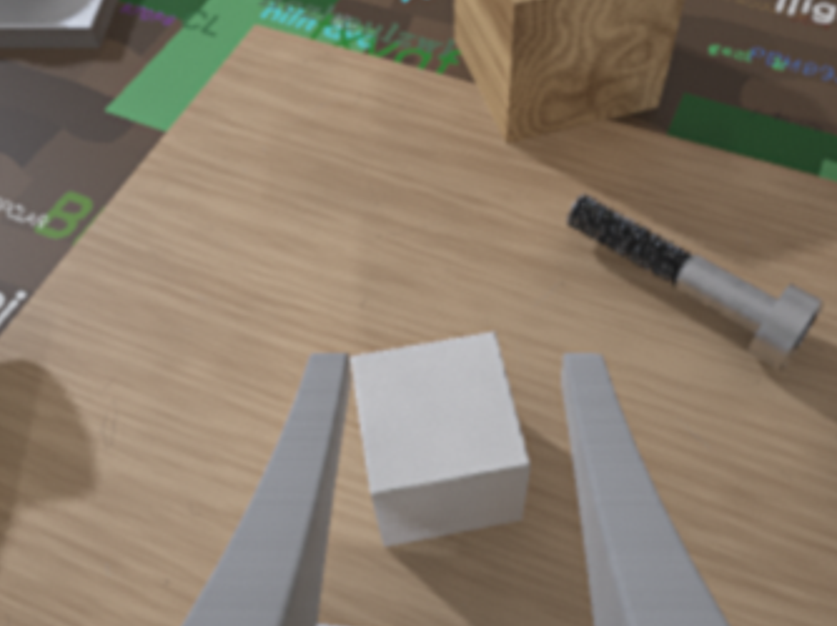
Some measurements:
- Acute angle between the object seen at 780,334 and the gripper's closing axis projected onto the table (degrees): 38
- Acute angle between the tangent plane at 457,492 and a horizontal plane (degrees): 89
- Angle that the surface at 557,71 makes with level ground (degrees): 90
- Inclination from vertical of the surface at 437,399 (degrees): 90
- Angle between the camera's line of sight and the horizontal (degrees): 57
